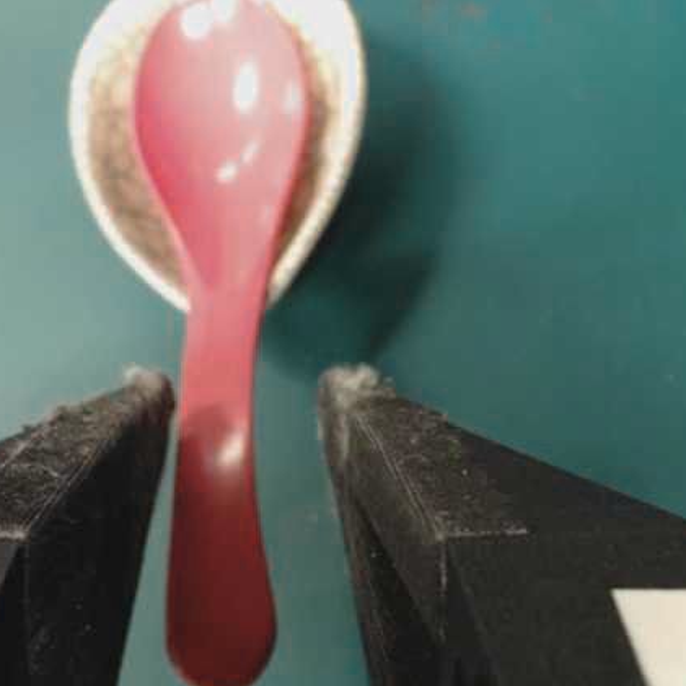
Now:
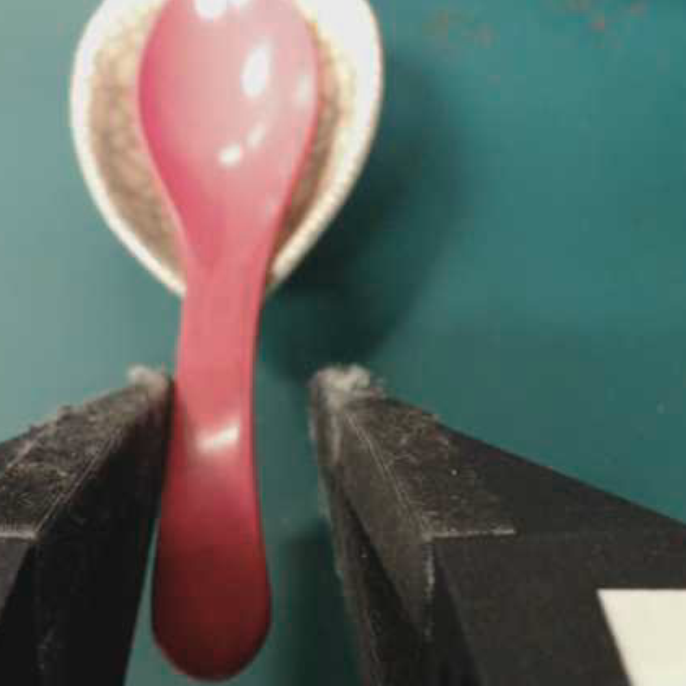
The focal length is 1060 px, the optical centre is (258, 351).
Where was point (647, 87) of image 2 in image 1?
[639, 44]
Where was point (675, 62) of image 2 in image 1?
[666, 16]
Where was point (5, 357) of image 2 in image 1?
[38, 376]
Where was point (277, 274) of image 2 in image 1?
[277, 285]
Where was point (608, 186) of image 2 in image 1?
[605, 151]
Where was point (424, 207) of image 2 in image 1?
[424, 191]
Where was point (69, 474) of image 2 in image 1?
on the gripper
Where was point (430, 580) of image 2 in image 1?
on the gripper
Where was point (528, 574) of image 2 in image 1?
on the gripper
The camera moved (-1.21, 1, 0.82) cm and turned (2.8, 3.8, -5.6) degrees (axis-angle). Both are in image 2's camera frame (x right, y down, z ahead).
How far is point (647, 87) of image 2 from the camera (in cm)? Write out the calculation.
Same point in image 1: (639, 44)
Lens distortion: small
With the camera's turn undone = (639, 44) rotated by (-2.8, -3.8, 5.6) degrees = (582, 139)
Shift in x = 582 - 647 = -65 px
Pixels from centre = 582 - 258 = 324 px
Depth = (focal length × move right - pixels from centre × move ahead) / shift = (1060 × (-1.21) - 324 × 0.82) / (-65) = (-1282.6 - 265.68) / (-65) = -1548.28 / (-65) = 23.8 cm
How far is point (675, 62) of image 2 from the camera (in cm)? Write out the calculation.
Same point in image 1: (666, 16)
Lens distortion: small
With the camera's turn undone = (666, 16) rotated by (-2.8, -3.8, 5.6) degrees = (609, 116)
Shift in x = 609 - 675 = -66 px
Pixels from centre = 609 - 258 = 351 px
Depth = (focal length × move right - pixels from centre × move ahead) / shift = (1060 × (-1.21) - 351 × 0.82) / (-66) = (-1282.6 - 287.82) / (-66) = -1570.42 / (-66) = 23.8 cm
